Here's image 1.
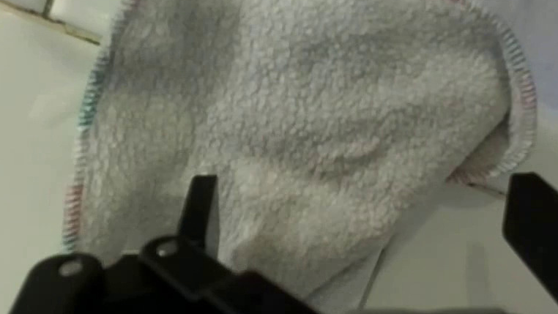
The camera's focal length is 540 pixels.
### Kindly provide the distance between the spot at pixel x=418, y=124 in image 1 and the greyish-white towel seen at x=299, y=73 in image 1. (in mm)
roughly 43 millimeters

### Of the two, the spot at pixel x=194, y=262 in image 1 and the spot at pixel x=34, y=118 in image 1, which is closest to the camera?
It's the spot at pixel x=194, y=262 in image 1.

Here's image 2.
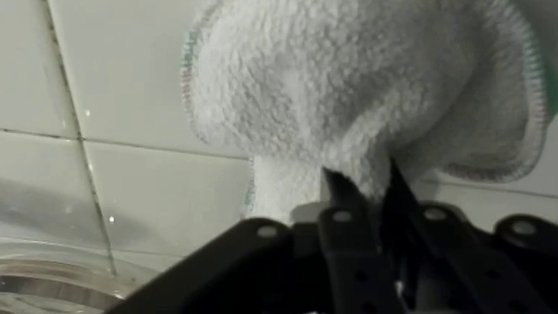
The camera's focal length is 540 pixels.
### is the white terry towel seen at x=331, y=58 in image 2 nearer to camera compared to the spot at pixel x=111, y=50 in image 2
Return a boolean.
True

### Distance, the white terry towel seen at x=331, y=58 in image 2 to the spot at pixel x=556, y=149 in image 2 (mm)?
approx 121 millimeters

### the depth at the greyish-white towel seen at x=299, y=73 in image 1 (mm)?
Its depth is about 167 millimeters.

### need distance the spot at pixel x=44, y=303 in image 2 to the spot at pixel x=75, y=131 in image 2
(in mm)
It's about 141 millimeters.

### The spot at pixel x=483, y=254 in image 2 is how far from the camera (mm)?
I'd say 106 millimeters.

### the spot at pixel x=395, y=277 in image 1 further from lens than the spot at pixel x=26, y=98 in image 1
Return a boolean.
True

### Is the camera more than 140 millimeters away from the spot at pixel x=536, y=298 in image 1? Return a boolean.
True

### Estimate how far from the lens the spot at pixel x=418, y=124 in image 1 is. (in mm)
Roughly 176 millimeters from the viewpoint.

